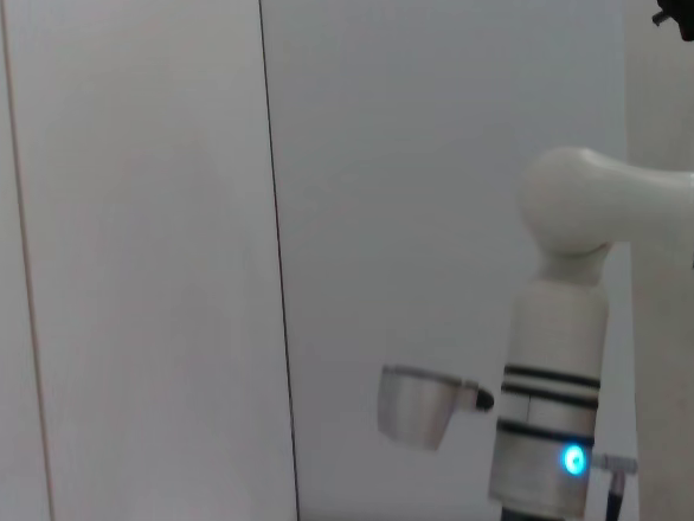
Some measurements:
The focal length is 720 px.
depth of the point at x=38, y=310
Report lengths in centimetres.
49.8
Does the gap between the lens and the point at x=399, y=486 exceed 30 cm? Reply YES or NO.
YES.
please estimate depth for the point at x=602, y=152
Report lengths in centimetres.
75.6
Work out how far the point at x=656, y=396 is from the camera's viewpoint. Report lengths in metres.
1.660
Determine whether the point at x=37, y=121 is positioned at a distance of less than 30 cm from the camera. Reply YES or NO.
NO.
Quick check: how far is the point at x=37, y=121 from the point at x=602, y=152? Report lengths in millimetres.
542
